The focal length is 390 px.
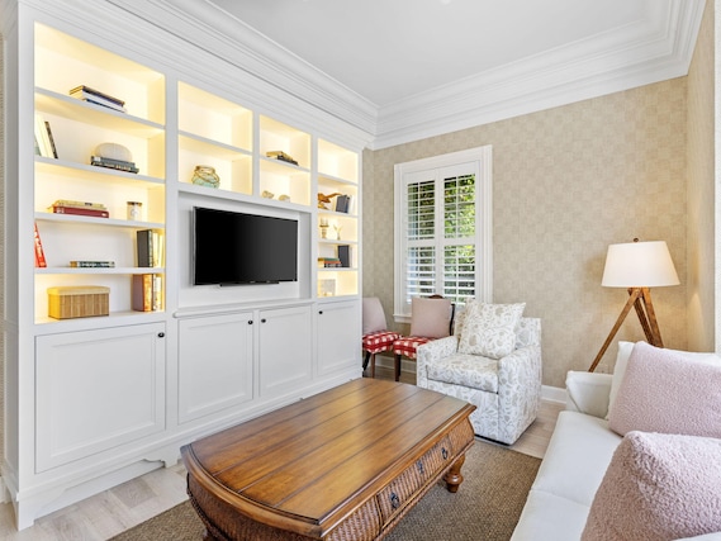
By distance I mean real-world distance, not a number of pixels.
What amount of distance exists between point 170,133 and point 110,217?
647 millimetres

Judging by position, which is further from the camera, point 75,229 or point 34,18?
point 75,229

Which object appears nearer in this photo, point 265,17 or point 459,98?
point 265,17

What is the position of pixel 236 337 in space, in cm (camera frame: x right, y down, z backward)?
(-90, 49, -285)

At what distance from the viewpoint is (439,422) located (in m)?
1.78

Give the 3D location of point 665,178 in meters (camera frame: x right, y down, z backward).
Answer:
(2.32, -0.70, -2.96)

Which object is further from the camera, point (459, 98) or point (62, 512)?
point (459, 98)

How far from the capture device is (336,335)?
12.4 ft

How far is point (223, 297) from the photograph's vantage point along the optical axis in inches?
122

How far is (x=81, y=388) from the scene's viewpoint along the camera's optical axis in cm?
206

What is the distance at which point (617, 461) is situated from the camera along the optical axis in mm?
679

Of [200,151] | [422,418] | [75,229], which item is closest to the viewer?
[422,418]

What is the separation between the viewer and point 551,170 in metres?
3.45

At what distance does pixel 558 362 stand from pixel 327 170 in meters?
2.91

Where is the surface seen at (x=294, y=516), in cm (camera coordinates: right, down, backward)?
(-19, 70, -112)

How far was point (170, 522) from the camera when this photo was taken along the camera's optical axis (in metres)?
1.86

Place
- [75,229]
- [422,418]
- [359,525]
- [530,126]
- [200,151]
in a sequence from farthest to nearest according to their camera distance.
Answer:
[530,126]
[200,151]
[75,229]
[422,418]
[359,525]

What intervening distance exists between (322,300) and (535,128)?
2480mm

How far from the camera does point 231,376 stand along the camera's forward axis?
9.21 ft

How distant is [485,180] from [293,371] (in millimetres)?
2518

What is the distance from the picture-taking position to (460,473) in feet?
7.16

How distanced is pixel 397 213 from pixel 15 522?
376 cm

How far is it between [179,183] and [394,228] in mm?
2462
